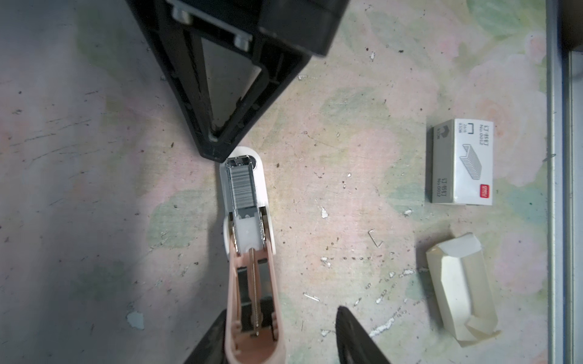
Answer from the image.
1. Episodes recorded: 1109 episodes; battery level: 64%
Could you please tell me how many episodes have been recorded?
1109 episodes.
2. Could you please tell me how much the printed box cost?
Sorry, I can't tell from the photo.
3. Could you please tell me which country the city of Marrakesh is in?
Marrakesh is in Morocco.
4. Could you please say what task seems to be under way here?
It looks like a stapler is being loaded with staples.
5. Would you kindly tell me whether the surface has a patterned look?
Yes, the surface has a faded pattern in soft pinks and greens.
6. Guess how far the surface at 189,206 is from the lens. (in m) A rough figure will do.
0.13
